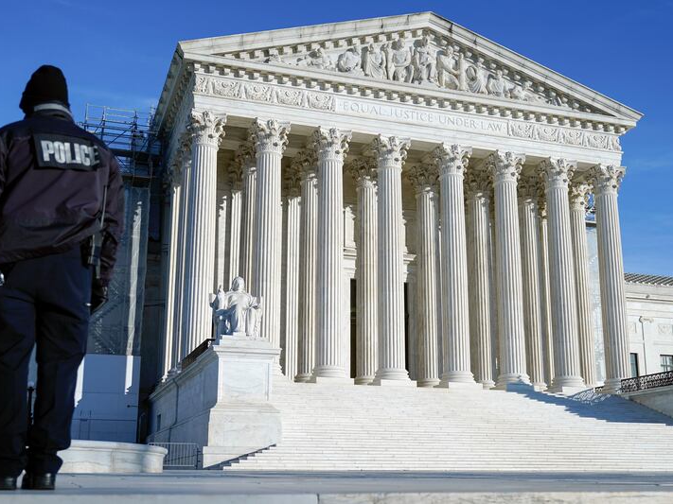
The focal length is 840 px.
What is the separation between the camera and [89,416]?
38587 millimetres

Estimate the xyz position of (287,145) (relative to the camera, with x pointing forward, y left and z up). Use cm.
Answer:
(4000, 235, 510)

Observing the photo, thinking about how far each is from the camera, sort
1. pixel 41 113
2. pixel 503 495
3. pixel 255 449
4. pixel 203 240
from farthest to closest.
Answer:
pixel 203 240, pixel 255 449, pixel 41 113, pixel 503 495

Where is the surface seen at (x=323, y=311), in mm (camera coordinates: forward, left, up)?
(35308, 558, -2508)

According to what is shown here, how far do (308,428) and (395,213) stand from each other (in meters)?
13.3

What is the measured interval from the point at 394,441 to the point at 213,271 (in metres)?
13.2

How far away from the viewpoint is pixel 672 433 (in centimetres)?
3121

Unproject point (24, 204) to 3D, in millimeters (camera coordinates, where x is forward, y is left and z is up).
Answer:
(5508, 2062, 313)

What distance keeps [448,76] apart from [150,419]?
21.7 meters

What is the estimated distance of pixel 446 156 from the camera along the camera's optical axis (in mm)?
39753

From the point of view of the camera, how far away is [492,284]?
43397mm

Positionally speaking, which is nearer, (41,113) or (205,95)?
(41,113)

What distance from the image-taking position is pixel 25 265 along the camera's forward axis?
17.9ft

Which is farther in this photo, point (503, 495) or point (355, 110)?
point (355, 110)

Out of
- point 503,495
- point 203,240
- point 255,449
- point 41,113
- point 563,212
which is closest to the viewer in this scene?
point 503,495

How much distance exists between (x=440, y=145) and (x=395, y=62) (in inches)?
177

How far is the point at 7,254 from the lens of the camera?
17.7 ft

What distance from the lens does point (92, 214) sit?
19.0 feet

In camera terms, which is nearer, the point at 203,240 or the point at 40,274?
the point at 40,274

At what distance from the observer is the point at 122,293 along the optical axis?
41.9 metres

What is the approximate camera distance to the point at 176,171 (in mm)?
40807

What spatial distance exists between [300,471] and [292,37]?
71.9ft

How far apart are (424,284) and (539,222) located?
8449 mm
